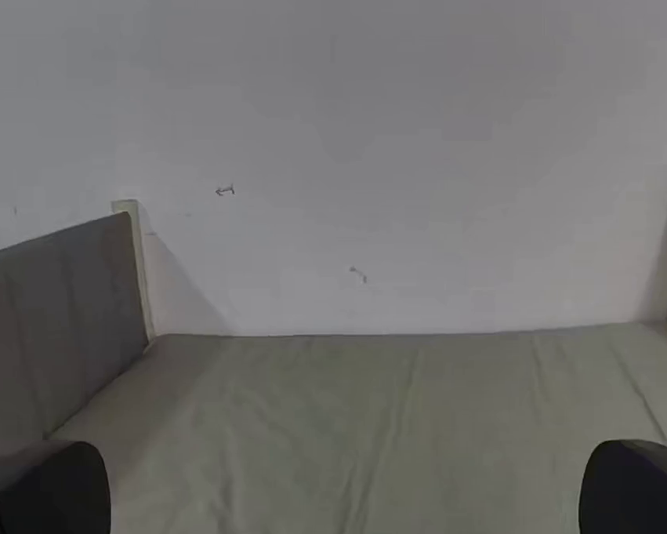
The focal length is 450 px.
The estimated depth of the point at (6, 82) from the camera is 1.058 m.
The segment joining the point at (493, 488) and the point at (6, 82) has a length of 1.596 m.
Of the point at (613, 51) and the point at (493, 488), the shallower in depth is the point at (493, 488).
The straight-line distance between the point at (213, 230) and the point at (583, 317) is 1.019 m.
The range from the camera to the point at (213, 230) is 1.121 m.
The point at (153, 332) is at a depth of 1.186 m.
In this image, the depth of the point at (583, 317) is roughly 1.092 m.
The image puts the point at (339, 286) at a depth of 1.131 m.
